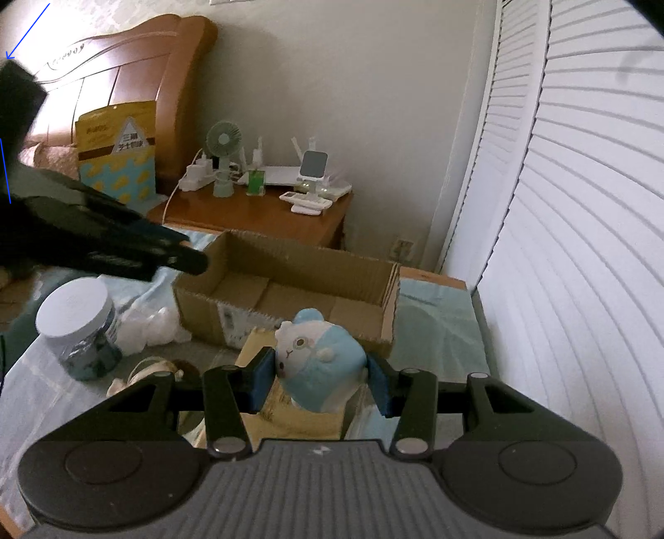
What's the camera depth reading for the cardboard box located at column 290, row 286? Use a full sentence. In this image, the depth of the cardboard box located at column 290, row 286 is roughly 41.1cm.
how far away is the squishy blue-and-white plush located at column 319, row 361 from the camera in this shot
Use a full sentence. The squishy blue-and-white plush located at column 319, row 361 lies at roughly 12.9cm from the camera.
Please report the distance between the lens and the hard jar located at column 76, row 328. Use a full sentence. Looking through the camera, the hard jar located at column 76, row 328 is about 22.7cm away.
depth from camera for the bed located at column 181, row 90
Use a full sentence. The range from the camera to the bed located at column 181, row 90 is 70.6cm.
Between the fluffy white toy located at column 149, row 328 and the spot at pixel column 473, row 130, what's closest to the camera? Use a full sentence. Comparing how far the fluffy white toy located at column 149, row 328 and the spot at pixel column 473, row 130 are from the camera, the nearer is the fluffy white toy located at column 149, row 328.
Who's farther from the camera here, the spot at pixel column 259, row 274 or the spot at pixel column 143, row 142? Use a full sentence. Of the spot at pixel column 259, row 274 and the spot at pixel column 143, row 142, the camera is farther from the spot at pixel column 143, row 142.
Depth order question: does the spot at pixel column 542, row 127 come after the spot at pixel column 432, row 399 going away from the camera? yes
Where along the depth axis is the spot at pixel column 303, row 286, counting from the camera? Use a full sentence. Looking through the camera, the spot at pixel column 303, row 286 is about 40.7cm away.
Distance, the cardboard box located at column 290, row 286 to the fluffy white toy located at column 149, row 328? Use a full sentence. The distance separating the cardboard box located at column 290, row 286 and the fluffy white toy located at column 149, row 328 is roughly 19.0cm.
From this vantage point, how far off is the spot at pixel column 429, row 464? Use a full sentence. Seen from the camera, the spot at pixel column 429, row 464 lies at a depth of 4.9cm.
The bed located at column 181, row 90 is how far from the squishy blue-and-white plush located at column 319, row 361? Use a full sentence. Going straight from the squishy blue-and-white plush located at column 319, row 361 to the bed located at column 181, row 90 covers 92.9cm.
